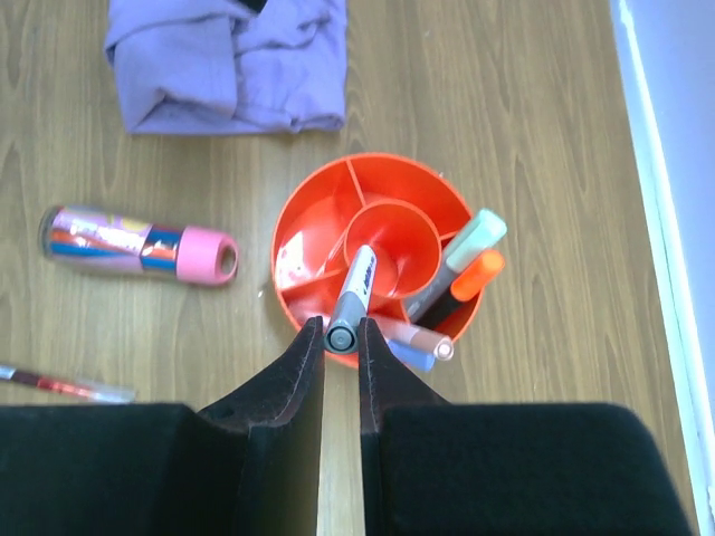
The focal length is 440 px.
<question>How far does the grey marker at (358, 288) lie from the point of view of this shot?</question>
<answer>Around 164 mm</answer>
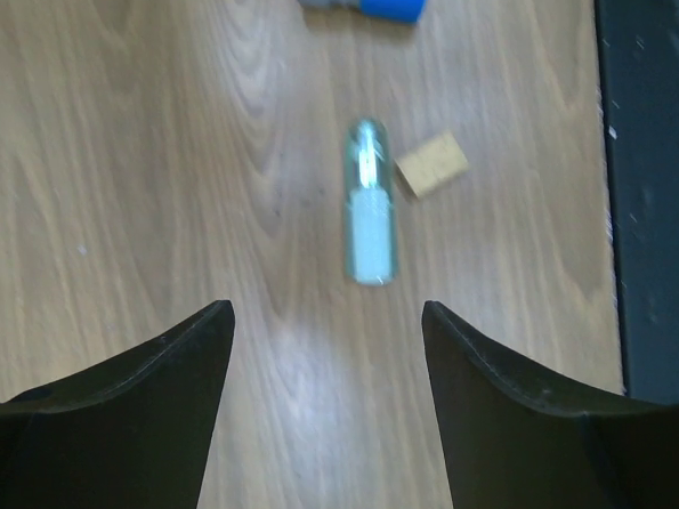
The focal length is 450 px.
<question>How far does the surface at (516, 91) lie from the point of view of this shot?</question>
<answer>Around 240 mm</answer>
